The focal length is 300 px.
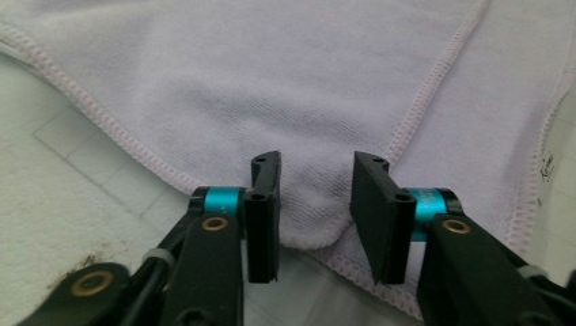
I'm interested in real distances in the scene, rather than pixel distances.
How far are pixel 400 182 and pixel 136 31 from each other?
0.147m

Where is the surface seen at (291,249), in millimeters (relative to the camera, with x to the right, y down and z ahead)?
(2, 31, 104)

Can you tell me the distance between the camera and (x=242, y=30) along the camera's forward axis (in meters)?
0.161

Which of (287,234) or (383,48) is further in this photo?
(383,48)

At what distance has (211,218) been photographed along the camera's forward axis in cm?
7.2

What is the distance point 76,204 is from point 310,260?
0.302 feet

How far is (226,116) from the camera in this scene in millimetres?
120

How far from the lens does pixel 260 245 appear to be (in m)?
0.074

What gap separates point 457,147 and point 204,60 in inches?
4.73

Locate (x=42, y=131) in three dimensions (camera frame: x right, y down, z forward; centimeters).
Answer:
(-11.1, -1.4, 13.2)

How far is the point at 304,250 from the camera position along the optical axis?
0.338ft

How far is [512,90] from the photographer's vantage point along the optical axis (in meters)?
0.143

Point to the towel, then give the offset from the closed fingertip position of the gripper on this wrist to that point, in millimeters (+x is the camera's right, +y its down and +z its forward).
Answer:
(319, 102), offset (3, -32, 12)

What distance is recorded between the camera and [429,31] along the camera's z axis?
168mm

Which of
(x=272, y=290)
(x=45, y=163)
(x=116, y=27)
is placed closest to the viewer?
(x=272, y=290)

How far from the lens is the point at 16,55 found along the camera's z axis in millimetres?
141

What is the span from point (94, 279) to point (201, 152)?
58mm

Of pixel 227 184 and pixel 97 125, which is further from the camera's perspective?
pixel 97 125
